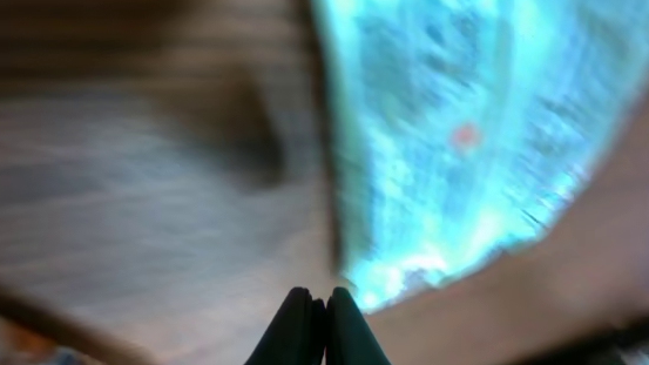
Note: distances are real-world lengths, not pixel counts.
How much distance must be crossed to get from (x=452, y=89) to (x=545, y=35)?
2.8 centimetres

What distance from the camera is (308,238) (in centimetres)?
12.5

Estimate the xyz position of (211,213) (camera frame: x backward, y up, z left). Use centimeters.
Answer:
(-10.2, -0.8, 3.0)

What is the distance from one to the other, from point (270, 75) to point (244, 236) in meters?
0.052

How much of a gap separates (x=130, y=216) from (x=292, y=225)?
0.046 m

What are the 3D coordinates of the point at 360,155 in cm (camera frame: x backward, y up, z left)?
(-10.7, 0.8, -1.0)

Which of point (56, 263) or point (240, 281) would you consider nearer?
point (56, 263)

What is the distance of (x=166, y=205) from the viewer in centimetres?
9.5

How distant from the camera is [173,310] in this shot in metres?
0.125

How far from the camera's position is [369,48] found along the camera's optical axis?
8.5cm

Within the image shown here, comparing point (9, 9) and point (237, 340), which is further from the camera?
point (237, 340)

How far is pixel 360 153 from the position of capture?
10.6 cm

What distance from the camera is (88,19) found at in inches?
2.45

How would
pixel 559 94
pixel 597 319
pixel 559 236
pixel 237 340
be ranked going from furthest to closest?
pixel 597 319 → pixel 559 236 → pixel 237 340 → pixel 559 94

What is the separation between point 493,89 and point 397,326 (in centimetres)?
13.9

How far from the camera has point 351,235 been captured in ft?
0.433

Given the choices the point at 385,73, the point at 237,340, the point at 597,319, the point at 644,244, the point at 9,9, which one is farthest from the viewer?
the point at 597,319

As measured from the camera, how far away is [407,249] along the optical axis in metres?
0.152

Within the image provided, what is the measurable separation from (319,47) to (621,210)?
20.6 centimetres

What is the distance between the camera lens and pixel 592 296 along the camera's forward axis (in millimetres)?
301

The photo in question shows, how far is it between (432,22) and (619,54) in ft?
0.240

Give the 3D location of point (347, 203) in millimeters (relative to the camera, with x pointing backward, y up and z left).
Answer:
(-120, -7, -7)
